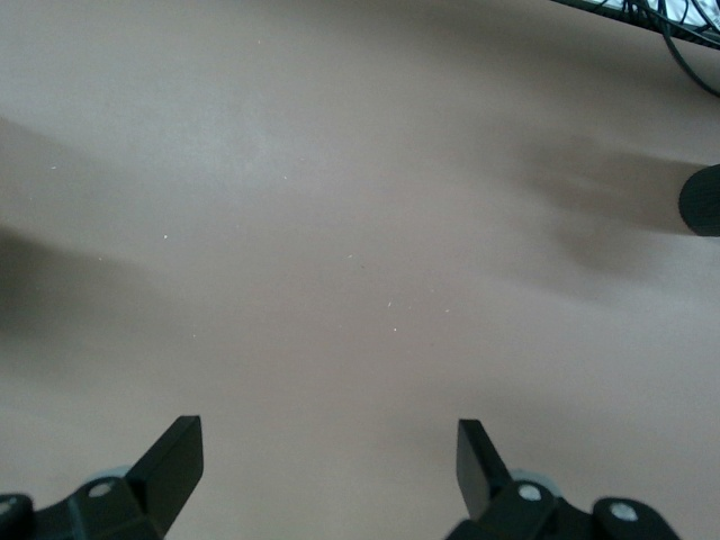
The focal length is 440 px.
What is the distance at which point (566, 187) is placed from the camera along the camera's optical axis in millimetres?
596

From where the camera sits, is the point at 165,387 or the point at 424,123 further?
the point at 165,387

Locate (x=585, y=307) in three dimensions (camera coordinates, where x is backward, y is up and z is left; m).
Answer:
(-0.606, -0.050, -0.312)

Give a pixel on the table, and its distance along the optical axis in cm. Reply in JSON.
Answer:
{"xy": [325, 435], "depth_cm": 63.3}

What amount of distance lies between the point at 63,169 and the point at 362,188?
43.2 centimetres

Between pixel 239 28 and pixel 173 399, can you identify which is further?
pixel 173 399

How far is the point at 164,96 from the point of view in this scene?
609 mm

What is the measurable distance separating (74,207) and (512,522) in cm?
71.0

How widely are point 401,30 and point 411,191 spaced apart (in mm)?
219

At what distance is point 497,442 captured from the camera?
62.5cm

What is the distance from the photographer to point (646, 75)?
0.583 metres

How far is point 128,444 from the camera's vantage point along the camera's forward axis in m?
0.645

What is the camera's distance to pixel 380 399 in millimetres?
626

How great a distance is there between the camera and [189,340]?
631 mm

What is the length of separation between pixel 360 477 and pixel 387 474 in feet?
0.131

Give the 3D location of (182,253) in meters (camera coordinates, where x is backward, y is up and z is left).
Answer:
(-0.622, 0.026, 0.258)

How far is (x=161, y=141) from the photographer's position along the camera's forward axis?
0.613 meters
